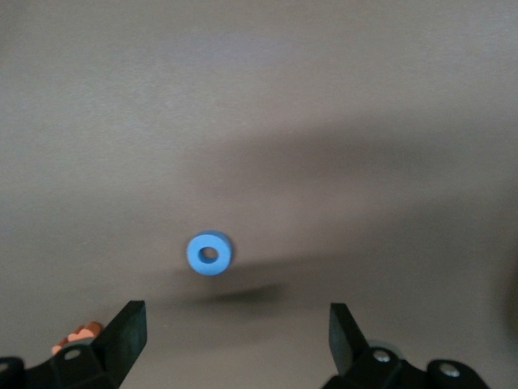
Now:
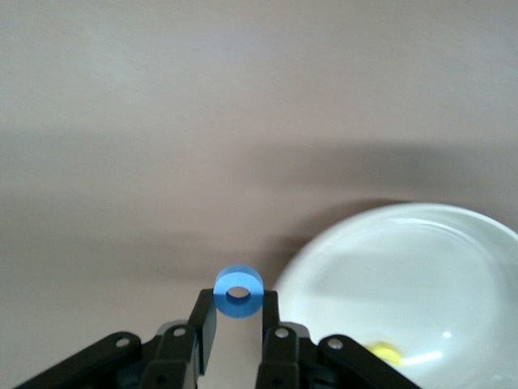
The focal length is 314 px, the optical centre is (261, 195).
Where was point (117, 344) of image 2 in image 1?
on the gripper
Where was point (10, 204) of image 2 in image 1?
[184, 251]
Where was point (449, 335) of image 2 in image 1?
out of view
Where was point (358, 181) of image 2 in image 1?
out of view
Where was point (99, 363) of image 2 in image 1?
on the gripper
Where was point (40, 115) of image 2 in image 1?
[213, 128]
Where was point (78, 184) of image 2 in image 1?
[270, 205]
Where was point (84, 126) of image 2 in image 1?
[272, 129]
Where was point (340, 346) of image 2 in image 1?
on the gripper
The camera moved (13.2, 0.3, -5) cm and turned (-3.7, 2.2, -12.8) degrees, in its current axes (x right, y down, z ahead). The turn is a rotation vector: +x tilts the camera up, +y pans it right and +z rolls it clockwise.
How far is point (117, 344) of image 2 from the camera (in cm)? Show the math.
In image 1: it moves with the camera, so can't triangulate
Estimated depth ≈ 10.7 cm
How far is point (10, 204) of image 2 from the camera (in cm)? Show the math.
In image 1: (184, 251)
Lens distortion: small
Without the rotation = (184, 251) rotated by (3.7, -2.2, 12.8) degrees = (163, 211)
Shift in x = 163 − 10 = 153 px
Pixels from centre = 163 − 261 = -98 px
Depth = (focal length × move right − pixels from centre × move ahead) / shift = (314 × 13.2 − (-98) × (-5)) / 153 = (4144.8 − 490) / 153 = 3654.8 / 153 = 23.9 cm
